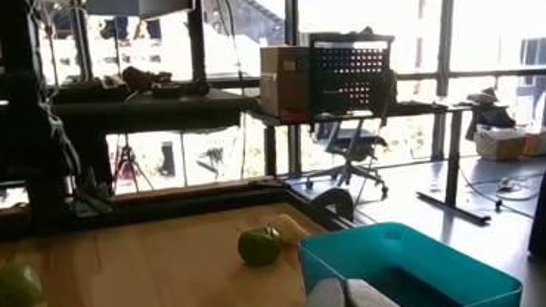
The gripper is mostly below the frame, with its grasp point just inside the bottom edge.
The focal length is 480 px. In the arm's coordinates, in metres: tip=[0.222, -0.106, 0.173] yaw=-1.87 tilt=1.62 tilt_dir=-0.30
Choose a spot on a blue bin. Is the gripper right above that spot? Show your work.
Blue bin: at (391, 248)
Spot straight below the gripper: below the picture
Offset right in the picture ≈ 0.085 m
Offset up in the picture ≈ 0.389 m
Picture right, in the arm's axes = (cos(yaw), sin(yaw)) = (cos(-1.87), sin(-1.87)) = (-0.295, -0.956)
Picture up, in the arm's axes = (-sin(yaw), cos(yaw)) = (0.956, -0.295)
Move = offset right × picture right + offset up × picture up = 0.085 × (-0.295, -0.956) + 0.389 × (0.956, -0.295) = (0.347, -0.196) m
Goal = tip + move = (0.222, -0.106) + (0.347, -0.196) = (0.569, -0.302) m
Length of the move = √(0.347² + (-0.196)²) = 0.399 m
Lined up (within 0.02 m)? 0.399 ≥ 0.02, so no
